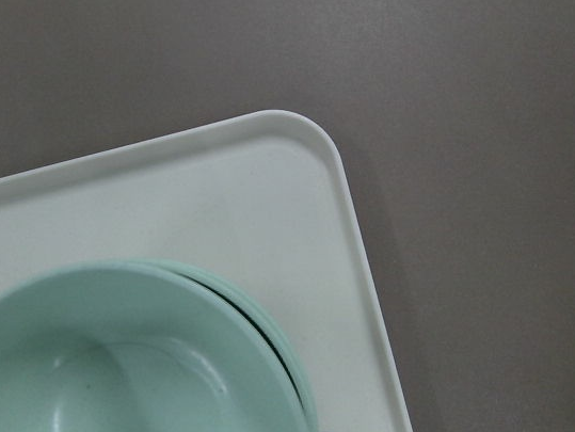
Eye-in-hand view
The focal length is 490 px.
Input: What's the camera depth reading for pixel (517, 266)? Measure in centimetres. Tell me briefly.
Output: It's 24.1 cm away.
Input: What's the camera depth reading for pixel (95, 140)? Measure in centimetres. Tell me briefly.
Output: It's 25.9 cm away.
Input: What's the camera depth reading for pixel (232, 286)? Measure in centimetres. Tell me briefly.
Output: It's 24.3 cm away.
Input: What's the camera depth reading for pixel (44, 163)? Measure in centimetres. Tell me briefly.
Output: It's 25.9 cm away.
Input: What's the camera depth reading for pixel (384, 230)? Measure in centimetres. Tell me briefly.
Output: It's 24.6 cm away.
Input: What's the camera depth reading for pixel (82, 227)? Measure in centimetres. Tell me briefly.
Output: It's 25.2 cm away.
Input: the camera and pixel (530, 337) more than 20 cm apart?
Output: Yes.
